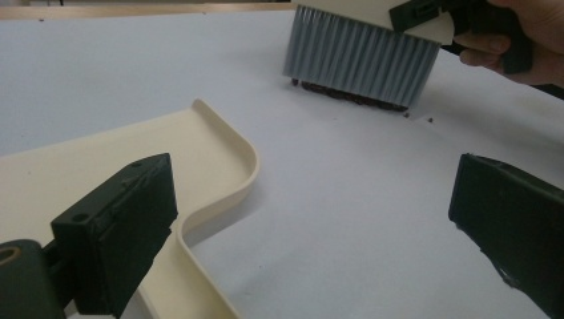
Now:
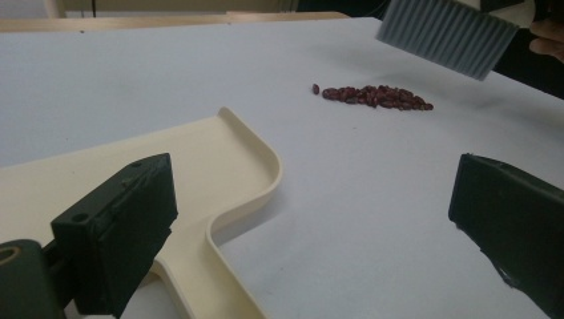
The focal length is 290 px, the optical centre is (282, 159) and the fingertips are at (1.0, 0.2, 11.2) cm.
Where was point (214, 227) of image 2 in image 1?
[187, 226]
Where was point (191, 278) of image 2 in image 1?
[161, 283]
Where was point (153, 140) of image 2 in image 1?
[121, 135]
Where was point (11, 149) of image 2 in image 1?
out of view
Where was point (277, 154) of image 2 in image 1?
[254, 148]
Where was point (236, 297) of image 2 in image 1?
[209, 301]
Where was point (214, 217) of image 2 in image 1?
[188, 214]
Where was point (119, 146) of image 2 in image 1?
[82, 143]
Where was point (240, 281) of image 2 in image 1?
[214, 284]
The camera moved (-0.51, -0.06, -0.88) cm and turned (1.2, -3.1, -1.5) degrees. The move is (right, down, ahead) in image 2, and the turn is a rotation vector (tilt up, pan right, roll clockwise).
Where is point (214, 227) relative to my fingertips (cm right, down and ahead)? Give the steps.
Same point in image 1: (187, 226)
Lens distortion: small, but there's too little parallax to triangulate reliably
Depth by eye ≈ 16.4 cm
Right of the camera = (x - centre x) × depth / focal length = (214 - 282) × 16.4 / 290 = -3.8 cm
Down from the camera = (y - centre y) × depth / focal length = (227 - 159) × 16.4 / 290 = 3.8 cm
From the fingertips = (right, down, depth) - fingertips = (-3.8, 3.8, 16.4) - (1.0, 0.2, 11.2) = (-4.8, 3.6, 5.2) cm
Between the fingers? no
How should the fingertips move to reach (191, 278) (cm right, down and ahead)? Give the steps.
Same point in image 1: (161, 283)
Lens distortion: small, but there's too little parallax to triangulate reliably
Depth by eye ≈ 14.7 cm
Right of the camera = (x - centre x) × depth / focal length = (191 - 282) × 14.7 / 290 = -4.6 cm
Down from the camera = (y - centre y) × depth / focal length = (278 - 159) × 14.7 / 290 = 6.0 cm
From the fingertips = (right, down, depth) - fingertips = (-4.6, 6.0, 14.7) - (1.0, 0.2, 11.2) = (-5.6, 5.8, 3.5) cm
Between the fingers? no
